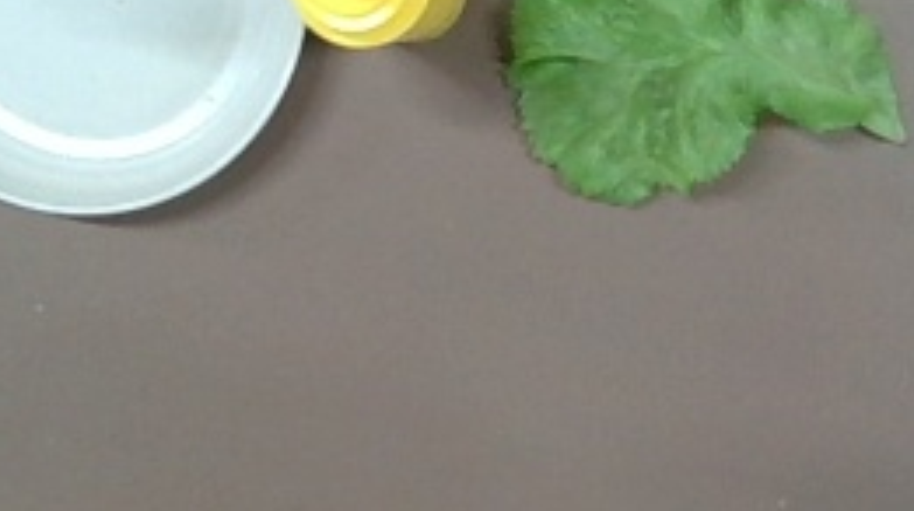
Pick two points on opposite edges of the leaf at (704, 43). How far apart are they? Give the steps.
True span ~ 14.6 cm
Edge pixels: (512, 89), (856, 7)
Span in pixels = sqrt((856 - 512)**2 + (89 - 7)**2) = 354 px
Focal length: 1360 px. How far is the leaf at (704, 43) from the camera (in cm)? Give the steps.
Distance = focal length * true span / span in pixels = 1360 * 14.6 / 354 = 56.1 cm
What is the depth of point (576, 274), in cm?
59.5
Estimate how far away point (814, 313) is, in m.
0.595
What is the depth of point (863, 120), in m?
0.568
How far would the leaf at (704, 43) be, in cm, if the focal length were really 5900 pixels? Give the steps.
Distance = focal length * true span / span in pixels = 5900 * 14.6 / 354 = 243.3 cm
